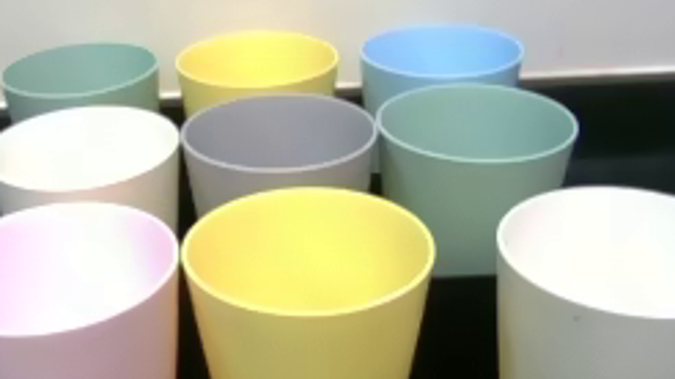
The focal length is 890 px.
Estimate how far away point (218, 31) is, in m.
0.505
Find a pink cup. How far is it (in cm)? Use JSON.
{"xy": [53, 281], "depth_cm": 31.3}
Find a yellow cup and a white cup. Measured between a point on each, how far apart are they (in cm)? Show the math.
Yellow cup: at (308, 256), depth ≈ 31.7 cm
White cup: at (632, 276), depth ≈ 29.8 cm
Difference in the image plane ≈ 10.8 cm
Depth difference = 31.7 - 29.8 = 1.9 cm
Total distance = √(difference in the image plane² + depth difference²) = √(10.8² + 1.9²) = 11.0 cm
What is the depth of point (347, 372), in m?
0.262
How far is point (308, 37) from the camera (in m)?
0.473
